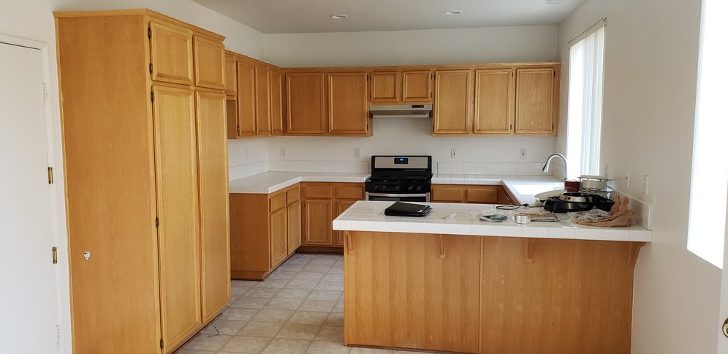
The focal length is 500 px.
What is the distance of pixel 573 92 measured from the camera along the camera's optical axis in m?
4.90

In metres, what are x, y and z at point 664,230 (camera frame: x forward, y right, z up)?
(2.60, 1.58, -0.28)

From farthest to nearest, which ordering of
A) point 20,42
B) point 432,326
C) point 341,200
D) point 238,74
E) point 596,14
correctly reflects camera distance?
point 341,200 > point 238,74 > point 596,14 > point 432,326 > point 20,42

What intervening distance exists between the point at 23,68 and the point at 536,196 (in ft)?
11.2

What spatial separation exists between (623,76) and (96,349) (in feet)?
12.5

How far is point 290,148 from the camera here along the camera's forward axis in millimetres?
6465

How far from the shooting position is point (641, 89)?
2.94 m

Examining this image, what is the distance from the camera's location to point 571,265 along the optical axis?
311 cm

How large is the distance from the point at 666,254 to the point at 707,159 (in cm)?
62

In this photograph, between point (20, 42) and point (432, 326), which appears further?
point (432, 326)

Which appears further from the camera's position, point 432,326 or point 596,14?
point 596,14

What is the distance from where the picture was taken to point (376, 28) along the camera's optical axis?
589cm

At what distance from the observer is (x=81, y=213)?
9.99 ft

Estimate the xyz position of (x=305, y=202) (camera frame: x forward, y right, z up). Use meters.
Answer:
(5.87, -0.70, -0.31)

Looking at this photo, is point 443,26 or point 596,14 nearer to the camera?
point 596,14

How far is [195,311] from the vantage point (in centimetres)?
350

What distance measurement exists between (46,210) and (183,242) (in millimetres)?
806

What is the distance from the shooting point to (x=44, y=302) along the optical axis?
2.94m

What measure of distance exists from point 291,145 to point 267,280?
205 centimetres

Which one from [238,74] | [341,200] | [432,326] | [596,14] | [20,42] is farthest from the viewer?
[341,200]

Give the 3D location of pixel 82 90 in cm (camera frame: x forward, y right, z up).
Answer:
(296, -168, 52)

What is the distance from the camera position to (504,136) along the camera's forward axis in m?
5.70

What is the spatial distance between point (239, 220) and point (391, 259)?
216 centimetres
